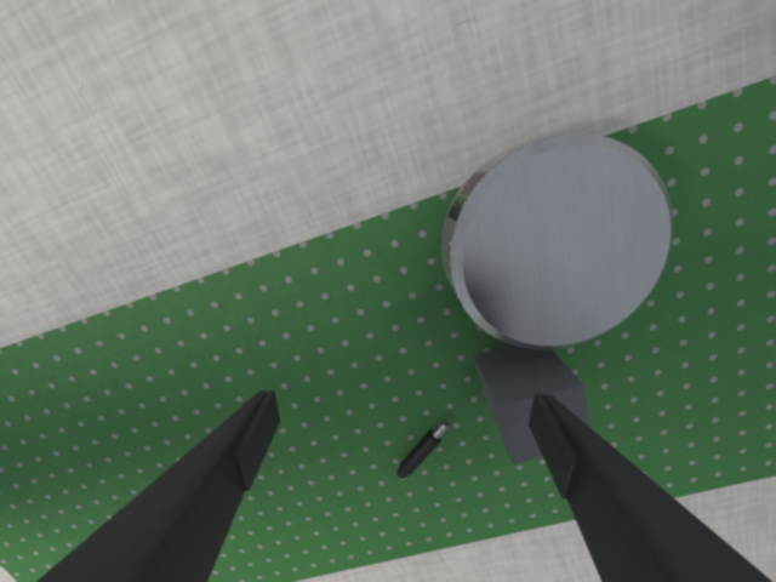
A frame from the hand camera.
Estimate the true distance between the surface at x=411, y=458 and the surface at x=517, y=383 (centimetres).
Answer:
8.5 cm
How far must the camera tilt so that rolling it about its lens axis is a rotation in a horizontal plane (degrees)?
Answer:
19°
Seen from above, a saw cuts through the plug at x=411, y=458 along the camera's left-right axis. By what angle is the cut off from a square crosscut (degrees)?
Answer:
31°
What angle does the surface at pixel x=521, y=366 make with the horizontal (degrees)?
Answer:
90°
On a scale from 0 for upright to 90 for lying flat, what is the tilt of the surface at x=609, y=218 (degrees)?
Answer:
90°
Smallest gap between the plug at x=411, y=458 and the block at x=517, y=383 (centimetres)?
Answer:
2.4 cm
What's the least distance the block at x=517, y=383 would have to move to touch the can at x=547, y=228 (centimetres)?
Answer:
1.0 cm
